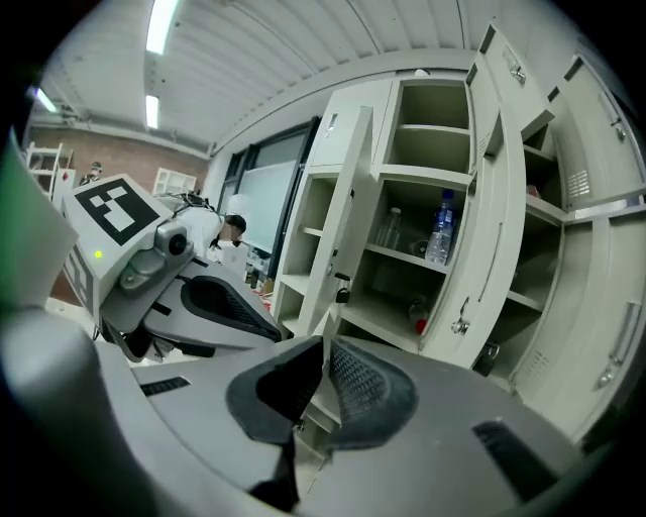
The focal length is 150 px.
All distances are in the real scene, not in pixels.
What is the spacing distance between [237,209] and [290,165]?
942mm

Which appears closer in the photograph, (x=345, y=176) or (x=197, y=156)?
(x=345, y=176)

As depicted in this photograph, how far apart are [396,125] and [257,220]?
7.353ft

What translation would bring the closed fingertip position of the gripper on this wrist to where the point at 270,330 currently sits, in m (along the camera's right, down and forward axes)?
(-0.040, 0.008, 0.014)

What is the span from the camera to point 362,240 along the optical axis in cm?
43.5

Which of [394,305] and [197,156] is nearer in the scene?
[394,305]

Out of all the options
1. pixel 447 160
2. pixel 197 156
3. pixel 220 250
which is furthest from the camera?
pixel 197 156

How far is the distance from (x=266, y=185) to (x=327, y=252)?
7.872ft

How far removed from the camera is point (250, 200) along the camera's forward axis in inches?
62.32

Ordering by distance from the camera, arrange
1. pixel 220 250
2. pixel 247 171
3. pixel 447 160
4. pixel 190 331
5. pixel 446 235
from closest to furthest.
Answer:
pixel 190 331
pixel 446 235
pixel 447 160
pixel 220 250
pixel 247 171

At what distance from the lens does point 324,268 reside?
224 mm

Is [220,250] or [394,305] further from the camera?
[220,250]

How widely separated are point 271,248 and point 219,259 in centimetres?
68.0

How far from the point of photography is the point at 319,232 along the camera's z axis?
0.593m

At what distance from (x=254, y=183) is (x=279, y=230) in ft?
4.382

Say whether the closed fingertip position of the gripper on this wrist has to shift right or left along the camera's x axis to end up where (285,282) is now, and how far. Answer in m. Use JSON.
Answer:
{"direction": "left", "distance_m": 0.168}

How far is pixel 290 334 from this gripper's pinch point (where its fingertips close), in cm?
82.5

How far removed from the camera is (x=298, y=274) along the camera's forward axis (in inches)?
28.52

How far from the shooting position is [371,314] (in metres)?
0.505

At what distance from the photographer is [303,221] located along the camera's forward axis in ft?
2.092

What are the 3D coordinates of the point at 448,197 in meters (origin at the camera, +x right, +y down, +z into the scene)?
(0.379, -0.191, 0.378)

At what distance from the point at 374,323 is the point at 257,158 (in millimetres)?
3465

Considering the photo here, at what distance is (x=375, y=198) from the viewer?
416 mm

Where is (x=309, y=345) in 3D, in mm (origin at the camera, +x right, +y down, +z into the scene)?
(-10, 55, 89)

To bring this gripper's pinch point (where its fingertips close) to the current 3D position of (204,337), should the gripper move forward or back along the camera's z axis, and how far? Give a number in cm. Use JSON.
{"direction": "back", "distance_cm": 2.5}

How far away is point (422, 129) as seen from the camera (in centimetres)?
37.1

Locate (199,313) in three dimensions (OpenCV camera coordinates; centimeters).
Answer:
(-9.3, 4.0, 9.1)
